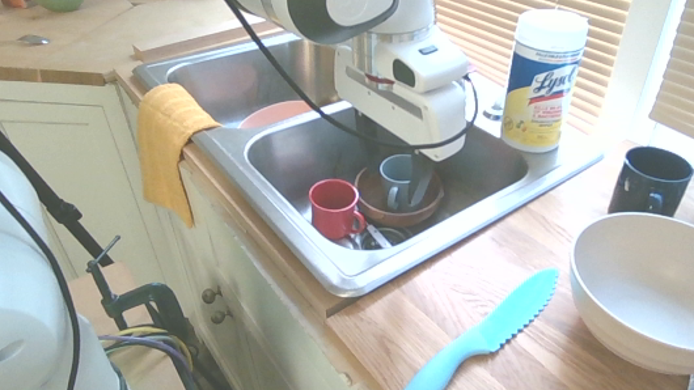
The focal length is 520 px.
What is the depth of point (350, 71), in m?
0.62
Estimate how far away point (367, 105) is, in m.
0.61
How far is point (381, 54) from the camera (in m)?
0.51
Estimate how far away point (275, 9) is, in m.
0.44
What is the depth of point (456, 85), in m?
0.52
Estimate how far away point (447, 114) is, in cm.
51.0
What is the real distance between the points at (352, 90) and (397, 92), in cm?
8.8
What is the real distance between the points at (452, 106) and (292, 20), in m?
0.18
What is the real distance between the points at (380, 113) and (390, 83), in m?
0.05
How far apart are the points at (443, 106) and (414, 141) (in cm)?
6.6
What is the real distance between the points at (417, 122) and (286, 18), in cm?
17.4
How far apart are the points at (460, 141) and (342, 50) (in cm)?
18.3
